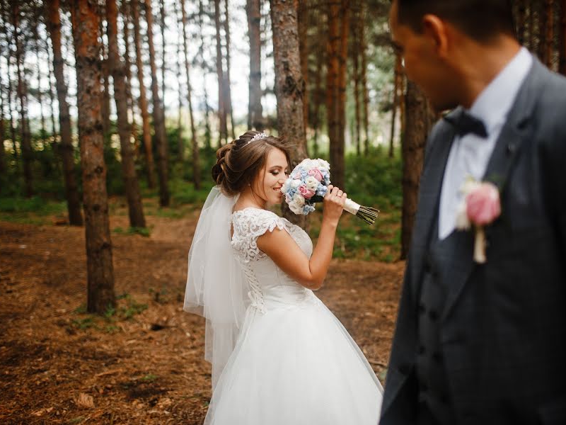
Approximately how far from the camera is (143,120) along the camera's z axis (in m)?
15.5

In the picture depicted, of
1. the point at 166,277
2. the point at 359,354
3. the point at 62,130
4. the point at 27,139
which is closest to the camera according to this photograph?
the point at 359,354

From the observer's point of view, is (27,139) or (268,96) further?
(268,96)

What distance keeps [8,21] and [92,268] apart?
1212 cm

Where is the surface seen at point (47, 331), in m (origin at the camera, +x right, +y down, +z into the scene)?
(-3.02, 1.52, 5.63)

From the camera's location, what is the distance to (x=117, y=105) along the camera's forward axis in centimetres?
1126

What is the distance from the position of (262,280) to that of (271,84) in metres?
21.6

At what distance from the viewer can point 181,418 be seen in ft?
12.4

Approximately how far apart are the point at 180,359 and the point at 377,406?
9.80 feet

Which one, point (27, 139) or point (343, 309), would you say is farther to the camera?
point (27, 139)

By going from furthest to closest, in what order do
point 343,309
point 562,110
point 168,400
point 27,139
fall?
point 27,139 > point 343,309 > point 168,400 > point 562,110

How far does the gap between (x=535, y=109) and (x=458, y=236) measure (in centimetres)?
41

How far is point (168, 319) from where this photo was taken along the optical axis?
6.20m

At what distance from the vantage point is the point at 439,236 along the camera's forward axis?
1.43m

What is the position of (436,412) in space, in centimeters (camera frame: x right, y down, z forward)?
(50, 65, 142)

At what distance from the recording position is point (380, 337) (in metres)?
5.40

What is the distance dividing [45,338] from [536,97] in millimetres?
5849

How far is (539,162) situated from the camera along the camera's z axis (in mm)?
1141

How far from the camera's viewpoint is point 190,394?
4.19m

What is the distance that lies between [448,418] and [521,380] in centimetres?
30

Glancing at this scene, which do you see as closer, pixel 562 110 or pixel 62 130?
pixel 562 110

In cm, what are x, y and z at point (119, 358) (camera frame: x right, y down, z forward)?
(-186, 166, 500)

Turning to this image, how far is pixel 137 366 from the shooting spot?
481cm
